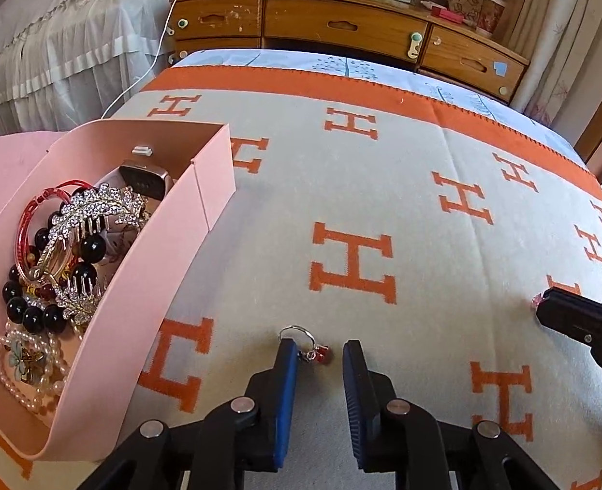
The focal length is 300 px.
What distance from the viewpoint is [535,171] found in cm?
24.8

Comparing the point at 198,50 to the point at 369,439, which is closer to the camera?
the point at 369,439

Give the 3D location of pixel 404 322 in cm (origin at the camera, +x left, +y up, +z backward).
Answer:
(-5.1, -3.8, -13.7)

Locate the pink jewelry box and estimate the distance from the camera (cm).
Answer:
(123, 334), 9.8 cm

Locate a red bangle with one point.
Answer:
[29, 218]

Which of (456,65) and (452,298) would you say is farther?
(456,65)

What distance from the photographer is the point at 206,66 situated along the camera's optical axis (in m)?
0.324

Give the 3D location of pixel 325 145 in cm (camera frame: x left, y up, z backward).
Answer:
(-1.8, 7.7, -22.1)

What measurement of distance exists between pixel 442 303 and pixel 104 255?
180 mm

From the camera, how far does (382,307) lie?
0.142 meters

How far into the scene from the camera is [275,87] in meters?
0.282

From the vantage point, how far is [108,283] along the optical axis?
125 millimetres

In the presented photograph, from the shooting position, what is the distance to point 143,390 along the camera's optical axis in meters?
0.109

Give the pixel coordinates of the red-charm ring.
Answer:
(322, 355)

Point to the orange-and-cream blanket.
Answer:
[414,218]

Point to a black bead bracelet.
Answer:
[34,317]

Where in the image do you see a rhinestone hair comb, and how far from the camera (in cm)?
(94,211), 12.0 cm

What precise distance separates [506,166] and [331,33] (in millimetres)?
769

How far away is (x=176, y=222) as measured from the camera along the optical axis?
126 mm

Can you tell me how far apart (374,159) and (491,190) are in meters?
0.104

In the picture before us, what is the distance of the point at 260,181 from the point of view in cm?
19.0

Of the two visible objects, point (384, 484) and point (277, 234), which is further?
point (277, 234)

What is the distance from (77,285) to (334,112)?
241mm
